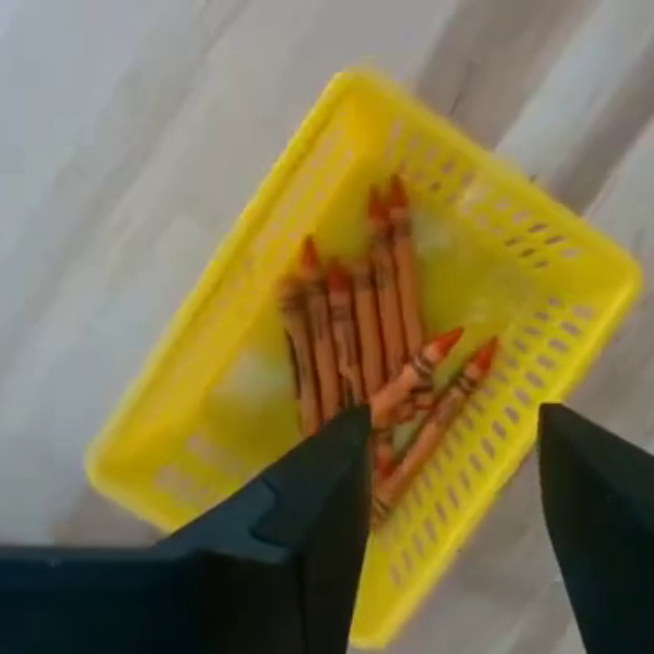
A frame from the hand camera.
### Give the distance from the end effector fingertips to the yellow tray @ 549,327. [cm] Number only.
11.7

